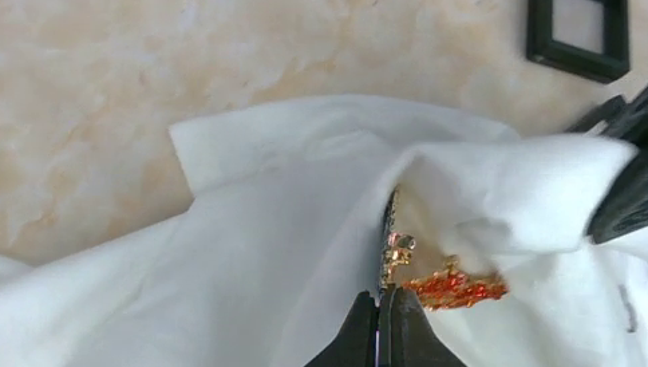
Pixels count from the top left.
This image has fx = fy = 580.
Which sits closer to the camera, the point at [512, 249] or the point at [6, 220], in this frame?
the point at [512, 249]
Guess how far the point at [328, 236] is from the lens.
268 millimetres
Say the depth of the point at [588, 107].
384 millimetres
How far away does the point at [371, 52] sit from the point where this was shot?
352 millimetres
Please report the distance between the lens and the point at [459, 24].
373 millimetres
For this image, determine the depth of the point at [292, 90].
333 millimetres
